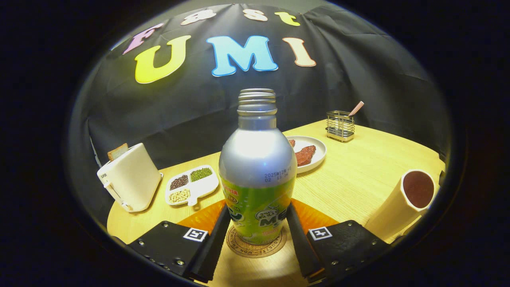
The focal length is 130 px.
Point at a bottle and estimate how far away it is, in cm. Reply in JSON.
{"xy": [257, 171], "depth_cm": 7.9}
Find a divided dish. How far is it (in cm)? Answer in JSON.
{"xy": [192, 184], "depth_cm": 26.9}
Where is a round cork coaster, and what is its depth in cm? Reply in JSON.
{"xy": [256, 244], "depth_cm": 12.1}
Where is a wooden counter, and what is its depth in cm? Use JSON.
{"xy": [358, 171], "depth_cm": 21.7}
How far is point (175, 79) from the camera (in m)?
0.373
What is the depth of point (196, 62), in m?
0.381
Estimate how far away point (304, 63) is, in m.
0.567
